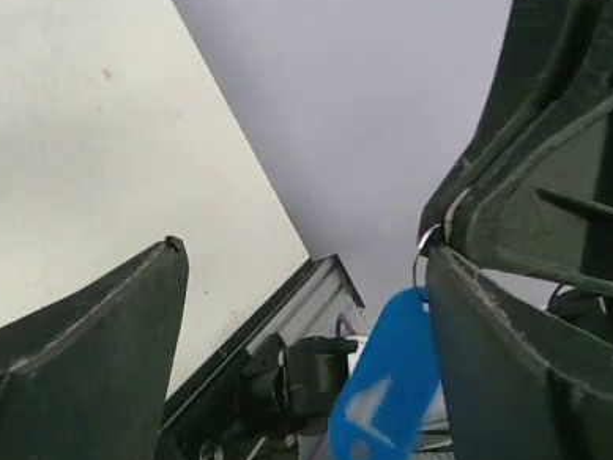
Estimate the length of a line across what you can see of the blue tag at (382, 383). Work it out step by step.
Physical size ≈ 2.0 cm
Opposite edges: (353, 372), (429, 403)
Apparent size = √((429 - 353)² + (403 - 372)²) = 82 px
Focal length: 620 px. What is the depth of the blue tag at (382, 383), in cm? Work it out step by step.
Depth = focal length × physical size / apparent size = 620 × 2.0 / 82 = 15.1 cm
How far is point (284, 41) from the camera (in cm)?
84.0
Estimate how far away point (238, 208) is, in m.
0.780
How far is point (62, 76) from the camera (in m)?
0.623
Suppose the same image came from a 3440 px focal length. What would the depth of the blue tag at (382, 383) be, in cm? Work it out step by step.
Depth = focal length × physical size / apparent size = 3440 × 2.0 / 82 = 83.9 cm
